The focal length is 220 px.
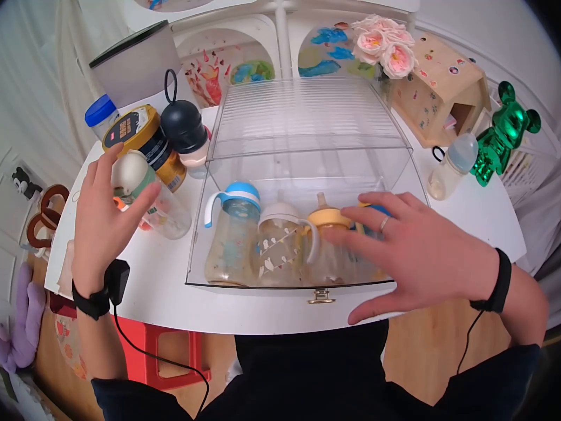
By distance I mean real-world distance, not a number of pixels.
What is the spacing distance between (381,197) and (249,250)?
0.20 m

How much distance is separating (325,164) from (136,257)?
43.0 centimetres

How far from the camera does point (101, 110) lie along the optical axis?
0.35m

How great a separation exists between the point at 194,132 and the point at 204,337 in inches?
34.34

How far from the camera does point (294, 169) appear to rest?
432mm

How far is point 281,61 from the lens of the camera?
598 millimetres

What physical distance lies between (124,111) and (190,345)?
2.916ft

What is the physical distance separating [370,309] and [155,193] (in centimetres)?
27.2

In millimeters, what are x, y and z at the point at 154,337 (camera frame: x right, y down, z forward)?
(-407, 430, 536)

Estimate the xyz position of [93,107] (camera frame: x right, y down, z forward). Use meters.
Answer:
(-0.496, -0.272, 0.360)

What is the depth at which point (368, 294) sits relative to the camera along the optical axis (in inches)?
12.86

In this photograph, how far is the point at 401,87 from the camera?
0.47m

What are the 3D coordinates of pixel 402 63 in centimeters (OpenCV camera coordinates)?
(26.4, -30.1, 32.0)

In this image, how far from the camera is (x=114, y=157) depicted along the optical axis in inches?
8.19

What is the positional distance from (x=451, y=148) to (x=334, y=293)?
32.9cm

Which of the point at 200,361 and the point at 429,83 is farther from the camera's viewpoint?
the point at 200,361

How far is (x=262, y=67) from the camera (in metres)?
0.61

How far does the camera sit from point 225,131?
1.610 feet

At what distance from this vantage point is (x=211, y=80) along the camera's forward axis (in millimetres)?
622
